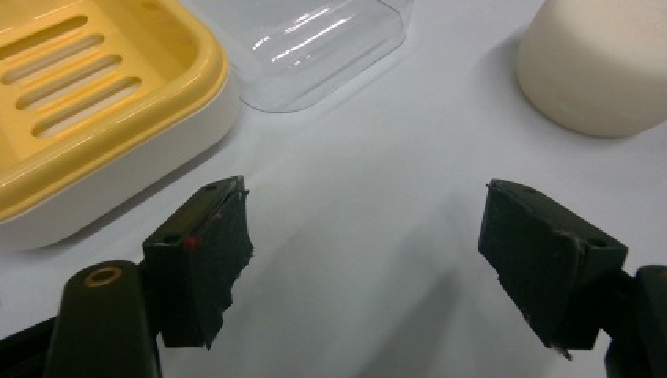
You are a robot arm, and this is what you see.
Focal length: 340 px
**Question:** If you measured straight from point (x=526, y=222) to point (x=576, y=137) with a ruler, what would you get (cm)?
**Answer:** Approx. 9.2 centimetres.

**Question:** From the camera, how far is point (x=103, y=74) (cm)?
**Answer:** Approx. 14.1 centimetres.

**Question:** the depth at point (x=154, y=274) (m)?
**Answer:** Approx. 0.064 metres.

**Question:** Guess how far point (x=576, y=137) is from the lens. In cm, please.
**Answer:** Approx. 14.1 centimetres.

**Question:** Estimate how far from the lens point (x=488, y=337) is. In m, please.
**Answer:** Approx. 0.105 metres.

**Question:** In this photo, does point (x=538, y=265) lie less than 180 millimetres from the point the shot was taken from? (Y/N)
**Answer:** Y.

